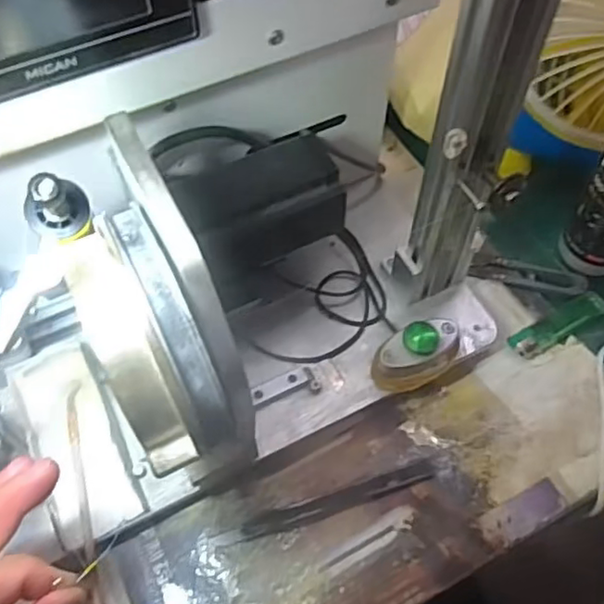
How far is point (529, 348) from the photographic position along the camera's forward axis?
0.439 m

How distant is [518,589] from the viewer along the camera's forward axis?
3.517 ft

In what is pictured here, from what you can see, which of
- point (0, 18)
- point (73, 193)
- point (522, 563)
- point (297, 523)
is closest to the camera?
point (73, 193)

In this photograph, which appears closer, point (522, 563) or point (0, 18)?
point (0, 18)

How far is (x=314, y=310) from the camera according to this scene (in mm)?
447

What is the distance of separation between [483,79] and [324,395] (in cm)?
21.8

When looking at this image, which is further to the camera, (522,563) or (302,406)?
(522,563)

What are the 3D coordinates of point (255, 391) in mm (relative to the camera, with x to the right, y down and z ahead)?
(-31, 59, 409)

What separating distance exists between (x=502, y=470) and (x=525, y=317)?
121 mm

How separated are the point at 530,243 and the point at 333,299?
6.84 inches

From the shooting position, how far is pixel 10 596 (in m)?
0.246

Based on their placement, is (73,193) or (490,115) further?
(490,115)

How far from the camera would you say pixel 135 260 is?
0.812 feet

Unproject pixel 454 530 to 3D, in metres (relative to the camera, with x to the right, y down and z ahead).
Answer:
(0.094, 0.141, 0.382)

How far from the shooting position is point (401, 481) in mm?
399

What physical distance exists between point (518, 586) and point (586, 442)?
0.806 meters

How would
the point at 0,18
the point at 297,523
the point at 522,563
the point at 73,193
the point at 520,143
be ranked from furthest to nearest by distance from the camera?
the point at 522,563, the point at 520,143, the point at 297,523, the point at 0,18, the point at 73,193

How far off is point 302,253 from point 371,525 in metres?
0.201

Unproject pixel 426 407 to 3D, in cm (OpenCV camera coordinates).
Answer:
(8.6, 7.3, 43.0)

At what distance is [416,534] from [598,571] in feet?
2.770

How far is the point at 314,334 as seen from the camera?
1.438 feet

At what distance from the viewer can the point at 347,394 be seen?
0.413 metres

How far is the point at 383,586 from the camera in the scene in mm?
368
